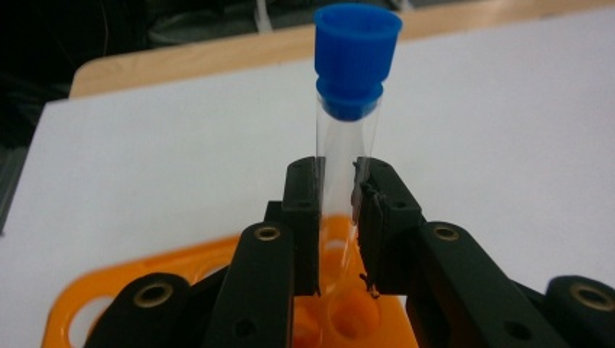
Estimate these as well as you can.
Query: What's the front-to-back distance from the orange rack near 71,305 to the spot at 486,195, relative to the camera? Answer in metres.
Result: 0.087 meters.
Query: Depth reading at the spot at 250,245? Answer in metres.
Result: 0.065 meters.
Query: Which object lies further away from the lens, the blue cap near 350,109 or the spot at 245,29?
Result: The spot at 245,29.
